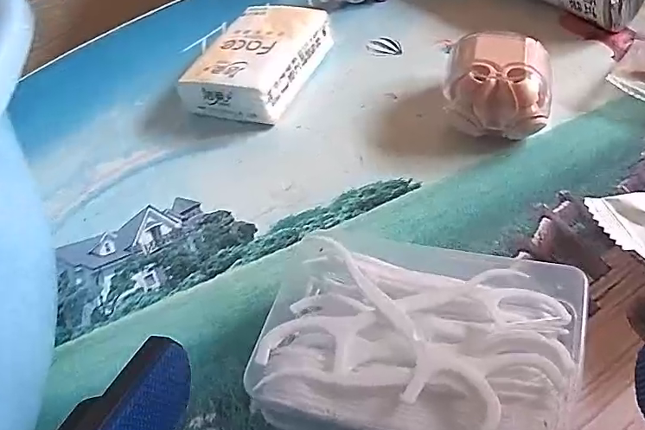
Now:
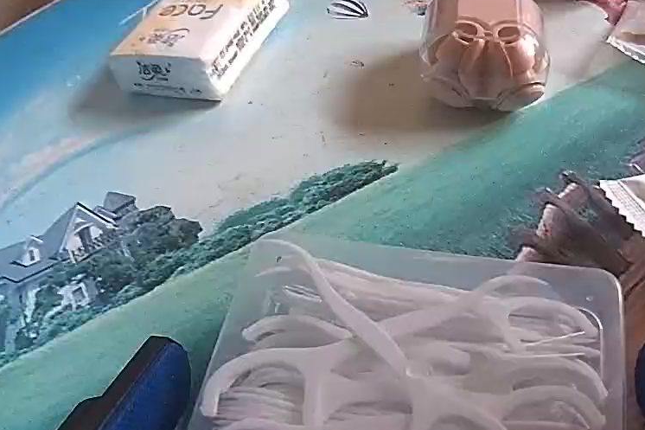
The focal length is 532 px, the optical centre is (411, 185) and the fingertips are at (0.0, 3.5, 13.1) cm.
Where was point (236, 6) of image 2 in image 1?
[287, 43]
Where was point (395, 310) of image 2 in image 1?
[408, 292]
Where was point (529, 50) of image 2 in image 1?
[534, 88]
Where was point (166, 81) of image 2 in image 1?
[227, 106]
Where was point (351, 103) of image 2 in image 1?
[384, 129]
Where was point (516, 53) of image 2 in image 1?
[522, 90]
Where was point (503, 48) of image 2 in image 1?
[511, 86]
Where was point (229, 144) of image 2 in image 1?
[280, 161]
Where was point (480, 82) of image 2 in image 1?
[491, 115]
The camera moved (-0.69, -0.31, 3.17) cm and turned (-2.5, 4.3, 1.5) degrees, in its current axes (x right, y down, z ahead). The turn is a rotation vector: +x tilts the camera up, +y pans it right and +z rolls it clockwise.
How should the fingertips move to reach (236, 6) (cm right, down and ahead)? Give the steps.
In image 1: (287, 43)
Lens distortion: too large to triangulate
Depth ≈ 17.8 cm
Right of the camera ≈ -6.4 cm
Down from the camera ≈ -6.5 cm
From the fingertips = (right, down, depth) − fingertips = (-6.4, -6.5, 17.8) − (0.0, 3.5, 13.1) = (-6.4, -10.0, 4.7) cm
Between the fingers? no
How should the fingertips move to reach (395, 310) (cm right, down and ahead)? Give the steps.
In image 1: (408, 292)
Lens distortion: small
Corrected for the turn = (408, 292) rotated by (2.5, -4.3, -1.5) degrees = (371, 269)
Disparity in y = 269 − 310 = -41 px
Pixels from centre = 269 − 185 = 84 px
Depth = (focal length × move down − pixels from centre × move ahead) ÷ disparity = (532 × (-0.31) − 84 × 3.17) ÷ (-41) = (-164.92 − 266.28) ÷ (-41) = -431.2 ÷ (-41) = 10.5 cm
Right of the camera = (x − centre x) × depth ÷ focal length = (395 − 411) × 10.5 ÷ 532 = -0.3 cm
Down from the camera = (y − centre y) × depth ÷ focal length = (310 − 185) × 10.5 ÷ 532 = 2.5 cm
From the fingertips = (right, down, depth) − fingertips = (-0.3, 2.5, 10.5) − (0.0, 3.5, 13.1) = (-0.3, -1.0, -2.6) cm
Between the fingers? maybe
